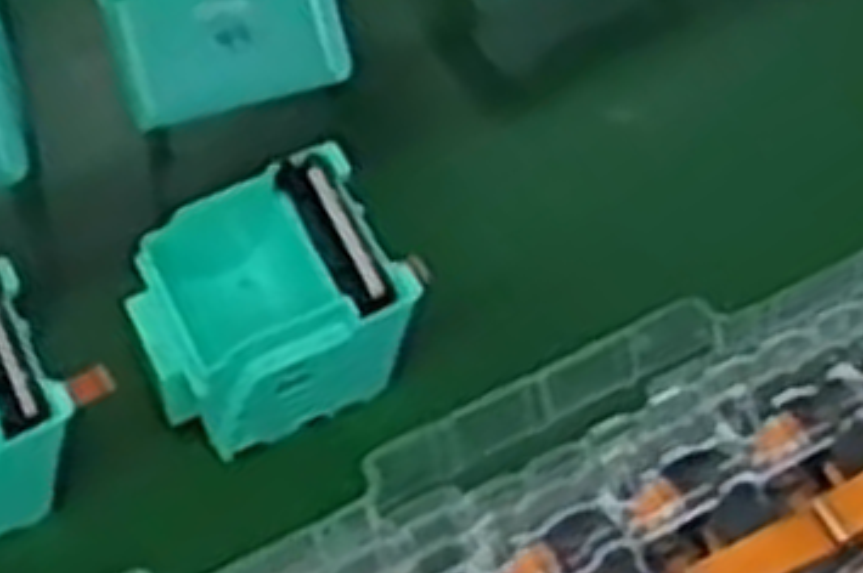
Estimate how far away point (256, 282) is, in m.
0.57
